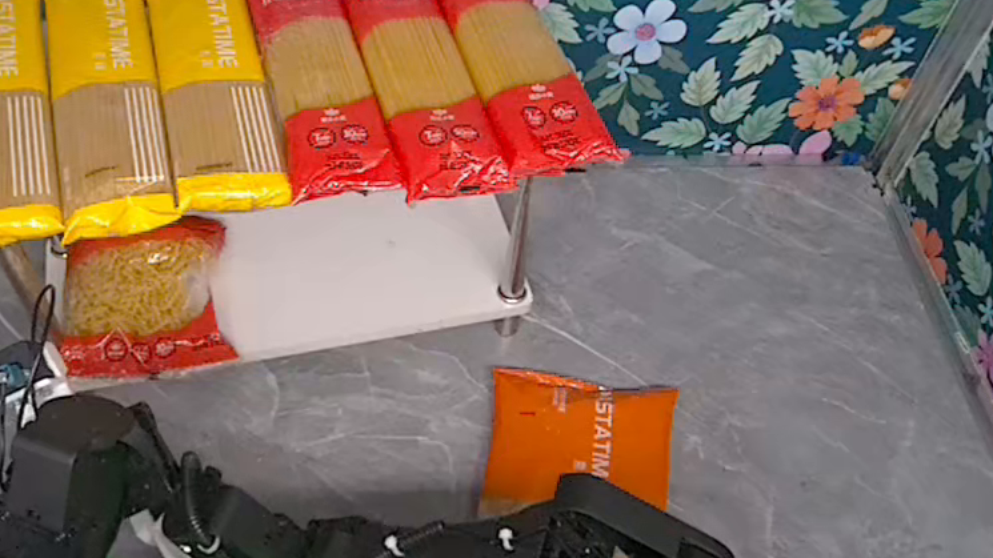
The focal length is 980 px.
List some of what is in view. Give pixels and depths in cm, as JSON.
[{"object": "white two-tier shelf", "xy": [297, 280], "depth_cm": 102.4}]
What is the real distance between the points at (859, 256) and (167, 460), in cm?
85.3
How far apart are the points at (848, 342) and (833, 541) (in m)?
0.24
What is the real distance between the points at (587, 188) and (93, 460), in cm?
79.6
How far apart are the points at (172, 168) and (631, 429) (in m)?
0.52
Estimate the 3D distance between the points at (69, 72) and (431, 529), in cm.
46.6
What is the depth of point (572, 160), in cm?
73.0
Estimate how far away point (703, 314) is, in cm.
109.4
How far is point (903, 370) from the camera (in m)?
1.05
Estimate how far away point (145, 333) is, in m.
0.95
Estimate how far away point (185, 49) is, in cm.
81.4
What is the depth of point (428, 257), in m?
1.05
